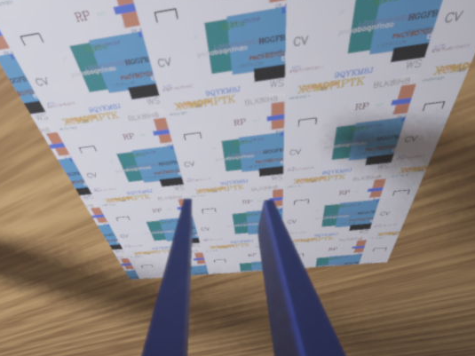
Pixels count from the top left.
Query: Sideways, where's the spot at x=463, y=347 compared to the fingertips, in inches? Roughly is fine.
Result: Right 11 in
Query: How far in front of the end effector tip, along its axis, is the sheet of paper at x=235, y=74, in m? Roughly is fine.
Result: Roughly 0.07 m
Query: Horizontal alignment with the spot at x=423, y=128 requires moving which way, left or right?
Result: Right
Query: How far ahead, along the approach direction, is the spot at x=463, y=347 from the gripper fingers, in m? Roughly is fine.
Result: Roughly 0.07 m
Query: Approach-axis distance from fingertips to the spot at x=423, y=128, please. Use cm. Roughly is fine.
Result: Roughly 7 cm
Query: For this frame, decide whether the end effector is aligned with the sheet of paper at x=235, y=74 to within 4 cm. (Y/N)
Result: Y
